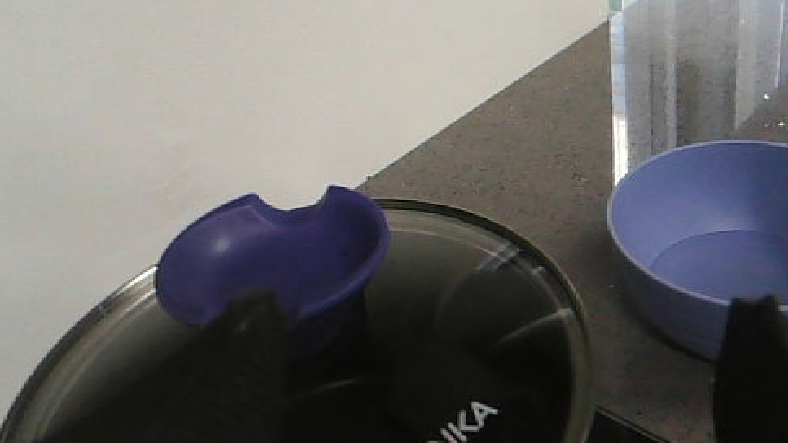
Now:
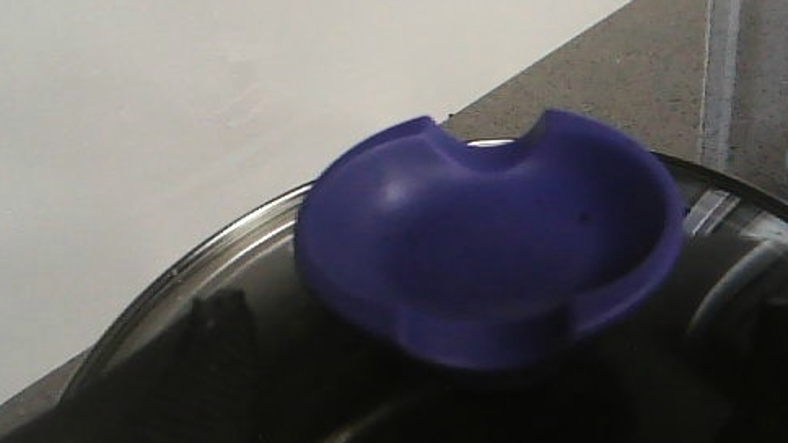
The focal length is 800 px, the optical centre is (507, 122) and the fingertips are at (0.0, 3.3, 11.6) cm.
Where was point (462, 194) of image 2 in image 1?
[272, 243]
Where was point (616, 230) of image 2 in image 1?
[354, 258]
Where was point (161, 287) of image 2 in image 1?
[92, 318]
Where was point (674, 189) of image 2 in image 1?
[385, 232]
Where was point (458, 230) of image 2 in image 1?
[265, 265]
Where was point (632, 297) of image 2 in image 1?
[335, 294]
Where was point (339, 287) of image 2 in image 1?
[180, 303]
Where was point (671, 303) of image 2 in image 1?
[418, 304]
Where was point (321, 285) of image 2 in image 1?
[170, 304]
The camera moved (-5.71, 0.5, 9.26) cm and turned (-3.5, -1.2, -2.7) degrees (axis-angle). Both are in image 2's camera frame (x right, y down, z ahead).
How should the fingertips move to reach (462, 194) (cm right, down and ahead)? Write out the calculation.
Match in image 1: (272, 243)
Lens distortion: small
With the camera's turn undone = (272, 243) rotated by (3.5, 1.2, 2.7) degrees = (287, 182)
Parallax in x = 287 − 462 = -175 px
Pixels from centre = 287 − 507 = -220 px
Depth = (focal length × move right − pixels from centre × move ahead) ÷ parallax = (800 × (-5.71) − (-220) × 9.26) ÷ (-175) = (-4568 − (-2037.2)) ÷ (-175) = -2530.8 ÷ (-175) = 14.5 cm
Right of the camera = (x − centre x) × depth ÷ focal length = (462 − 507) × 14.5 ÷ 800 = -0.8 cm
Down from the camera = (y − centre y) × depth ÷ focal length = (194 − 122) × 14.5 ÷ 800 = 1.3 cm
Offset = (right, down, depth) − fingertips = (-0.8, 1.3, 14.5) − (0.0, 3.3, 11.6) = (-0.8, -2.0, 2.9) cm
Would closing now pinch that exact spot? no
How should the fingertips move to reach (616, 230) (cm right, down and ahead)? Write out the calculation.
Match in image 1: (354, 258)
Lens distortion: small
With the camera's turn undone = (354, 258) rotated by (3.5, 1.2, 2.7) degrees = (367, 201)
Parallax in x = 367 − 616 = -249 px
Pixels from centre = 367 − 507 = -140 px
Depth = (focal length × move right − pixels from centre × move ahead) ÷ parallax = (800 × (-5.71) − (-140) × 9.26) ÷ (-249) = (-4568 − (-1296.4)) ÷ (-249) = -3271.6 ÷ (-249) = 13.1 cm
Right of the camera = (x − centre x) × depth ÷ focal length = (616 − 507) × 13.1 ÷ 800 = 1.8 cm
Down from the camera = (y − centre y) × depth ÷ focal length = (230 − 122) × 13.1 ÷ 800 = 1.8 cm
Offset = (right, down, depth) − fingertips = (1.8, 1.8, 13.1) − (0.0, 3.3, 11.6) = (1.8, -1.5, 1.5) cm
Would closing now pinch that exact spot? no
